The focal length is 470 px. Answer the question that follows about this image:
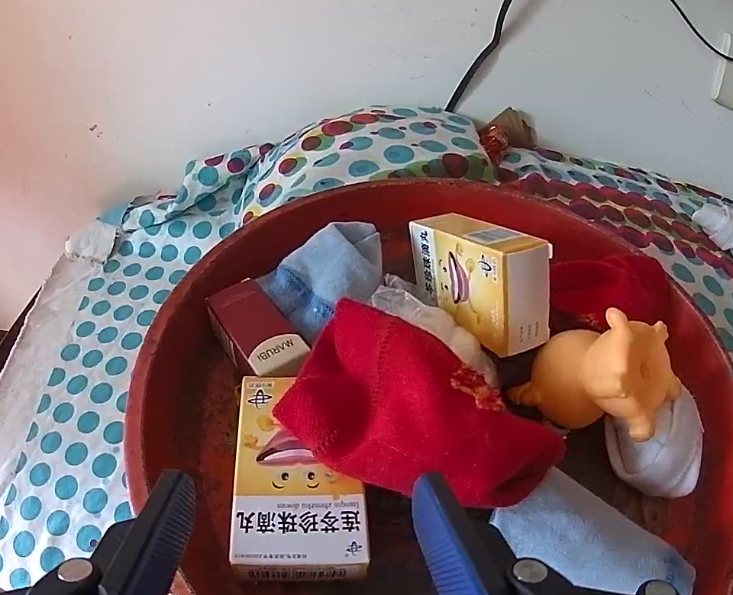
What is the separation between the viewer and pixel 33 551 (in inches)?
10.54

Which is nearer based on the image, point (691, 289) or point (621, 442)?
point (621, 442)

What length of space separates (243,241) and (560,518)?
0.21m

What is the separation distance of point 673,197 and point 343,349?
1.448 ft

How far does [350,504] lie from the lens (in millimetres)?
160

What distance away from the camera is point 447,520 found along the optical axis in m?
0.09

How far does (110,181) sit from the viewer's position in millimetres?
573

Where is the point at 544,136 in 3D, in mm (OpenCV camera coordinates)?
(196, -177, 464)

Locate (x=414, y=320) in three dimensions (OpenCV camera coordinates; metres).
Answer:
(0.022, 0.010, 0.219)

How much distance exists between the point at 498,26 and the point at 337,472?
420mm

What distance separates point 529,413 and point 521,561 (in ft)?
0.50

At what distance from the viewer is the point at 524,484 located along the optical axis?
0.15m

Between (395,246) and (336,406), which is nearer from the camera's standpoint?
(336,406)

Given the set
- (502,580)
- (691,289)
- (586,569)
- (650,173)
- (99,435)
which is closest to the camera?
(502,580)

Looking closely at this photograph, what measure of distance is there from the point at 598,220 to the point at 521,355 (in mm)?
212

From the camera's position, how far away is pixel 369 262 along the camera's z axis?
24.2cm

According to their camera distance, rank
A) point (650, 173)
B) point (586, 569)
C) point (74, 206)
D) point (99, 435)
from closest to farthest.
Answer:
point (586, 569) → point (99, 435) → point (650, 173) → point (74, 206)

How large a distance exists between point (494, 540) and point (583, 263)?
195 millimetres

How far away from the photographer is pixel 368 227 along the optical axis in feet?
0.84

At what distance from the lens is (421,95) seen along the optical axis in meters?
0.46

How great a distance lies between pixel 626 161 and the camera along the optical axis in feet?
1.51

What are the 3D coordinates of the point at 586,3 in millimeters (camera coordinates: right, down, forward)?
(223, -290, 355)

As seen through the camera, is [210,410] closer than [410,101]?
Yes
